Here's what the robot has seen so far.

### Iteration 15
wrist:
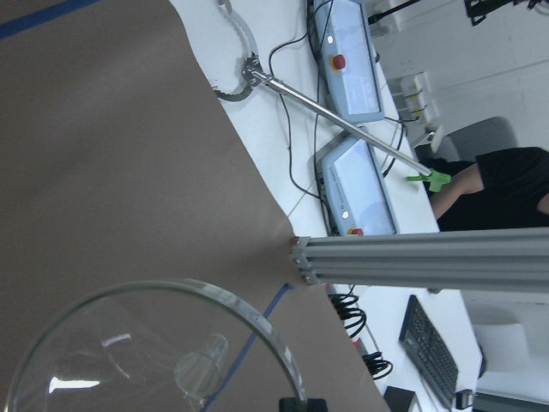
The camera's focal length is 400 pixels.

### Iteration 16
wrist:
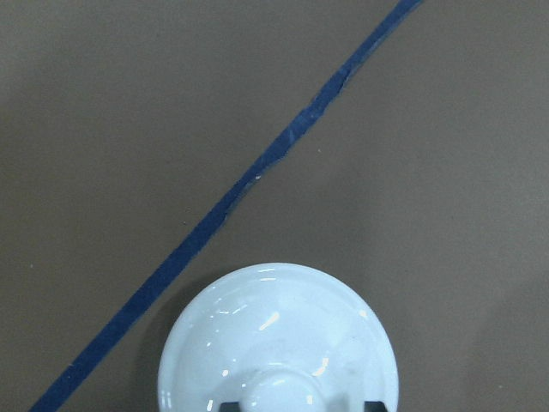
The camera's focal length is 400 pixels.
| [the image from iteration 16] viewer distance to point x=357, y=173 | 20.3 cm |
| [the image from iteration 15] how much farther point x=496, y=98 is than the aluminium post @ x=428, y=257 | 163.4 cm |
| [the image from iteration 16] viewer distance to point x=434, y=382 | 19.4 cm |
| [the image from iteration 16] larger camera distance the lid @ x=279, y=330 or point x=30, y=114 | point x=30, y=114 |
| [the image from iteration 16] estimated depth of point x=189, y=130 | 20.3 cm |
